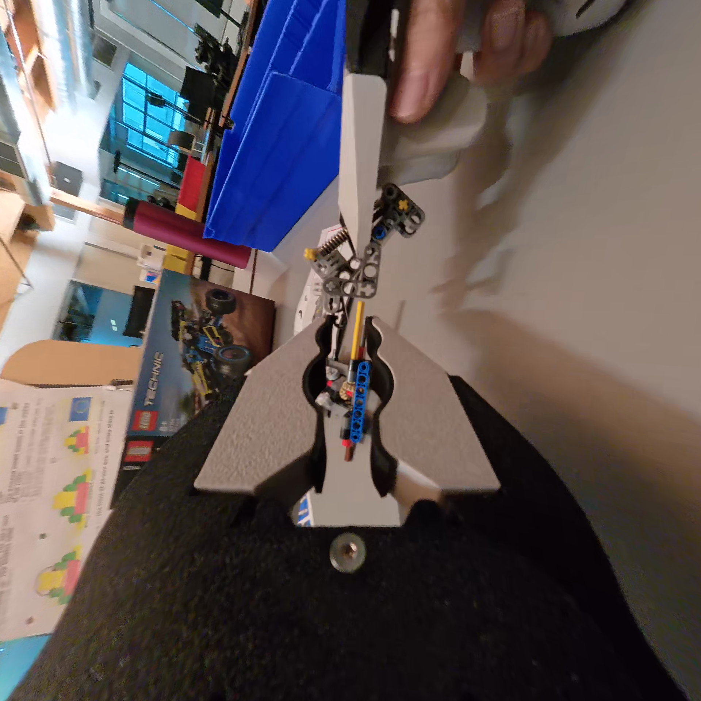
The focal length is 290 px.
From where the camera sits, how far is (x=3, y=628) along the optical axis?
1.085 ft

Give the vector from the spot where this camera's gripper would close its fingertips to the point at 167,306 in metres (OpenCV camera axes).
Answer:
(-0.212, -0.036, 0.187)

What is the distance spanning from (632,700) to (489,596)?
0.017 metres

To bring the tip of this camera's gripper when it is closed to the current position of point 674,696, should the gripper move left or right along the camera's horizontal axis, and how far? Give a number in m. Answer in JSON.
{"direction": "right", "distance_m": 0.044}

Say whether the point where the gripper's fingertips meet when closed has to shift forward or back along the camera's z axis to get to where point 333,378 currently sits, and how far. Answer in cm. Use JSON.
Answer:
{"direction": "forward", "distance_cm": 7.1}

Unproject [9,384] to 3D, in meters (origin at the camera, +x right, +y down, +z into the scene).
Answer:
(-0.450, 0.045, 0.388)

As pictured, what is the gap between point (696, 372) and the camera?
9.3cm

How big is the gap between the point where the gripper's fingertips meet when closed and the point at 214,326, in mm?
271

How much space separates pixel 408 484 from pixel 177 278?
37.8 centimetres

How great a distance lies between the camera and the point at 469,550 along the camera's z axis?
0.165ft

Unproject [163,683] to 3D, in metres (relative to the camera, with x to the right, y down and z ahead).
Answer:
(-0.024, 0.042, 0.038)

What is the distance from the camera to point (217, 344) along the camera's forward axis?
0.362m

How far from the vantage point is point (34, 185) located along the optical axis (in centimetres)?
430.1

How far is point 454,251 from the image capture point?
18.0cm

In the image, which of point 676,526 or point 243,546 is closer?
point 243,546

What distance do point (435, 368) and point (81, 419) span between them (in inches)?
19.29

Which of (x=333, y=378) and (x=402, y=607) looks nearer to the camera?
(x=402, y=607)

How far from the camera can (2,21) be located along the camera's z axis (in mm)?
3374

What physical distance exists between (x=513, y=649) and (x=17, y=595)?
558 mm

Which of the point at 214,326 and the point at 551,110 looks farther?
the point at 214,326

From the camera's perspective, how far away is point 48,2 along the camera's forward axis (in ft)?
12.291

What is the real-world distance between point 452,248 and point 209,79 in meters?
4.120

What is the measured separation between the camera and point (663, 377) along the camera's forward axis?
0.322ft

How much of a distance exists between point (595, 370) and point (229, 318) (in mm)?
367

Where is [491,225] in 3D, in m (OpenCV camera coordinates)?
(0.078, -0.070, 0.163)

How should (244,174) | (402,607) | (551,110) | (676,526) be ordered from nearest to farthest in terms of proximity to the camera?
1. (402,607)
2. (676,526)
3. (551,110)
4. (244,174)

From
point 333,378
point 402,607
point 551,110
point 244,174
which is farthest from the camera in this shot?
point 244,174
